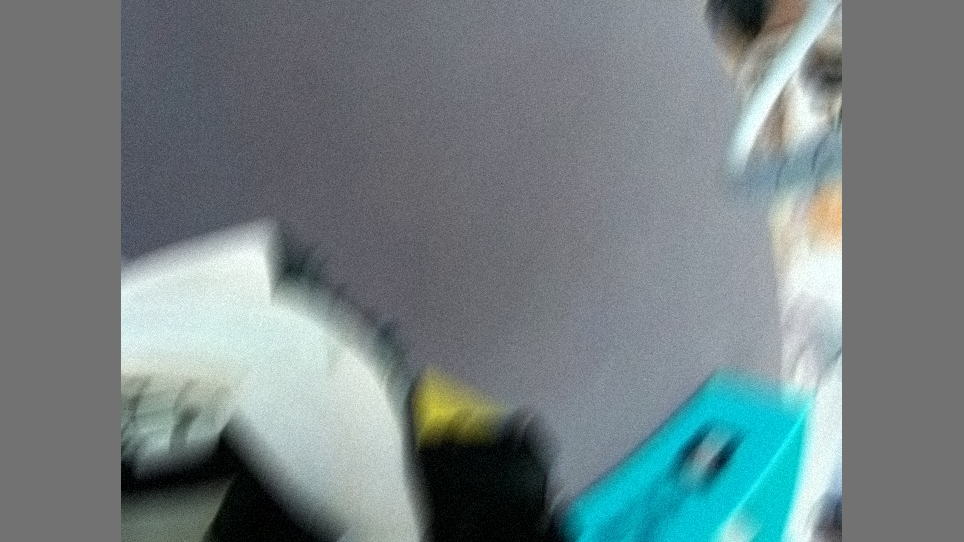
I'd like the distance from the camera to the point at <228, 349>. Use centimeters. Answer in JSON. {"value_cm": 6.9}
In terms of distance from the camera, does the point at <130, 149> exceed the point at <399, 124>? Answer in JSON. {"value": false}
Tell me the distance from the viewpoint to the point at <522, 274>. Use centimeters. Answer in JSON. {"value_cm": 33.0}
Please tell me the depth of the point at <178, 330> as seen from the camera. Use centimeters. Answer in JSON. {"value_cm": 6.7}
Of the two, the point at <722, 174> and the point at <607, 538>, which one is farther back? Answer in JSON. {"value": "point at <722, 174>"}
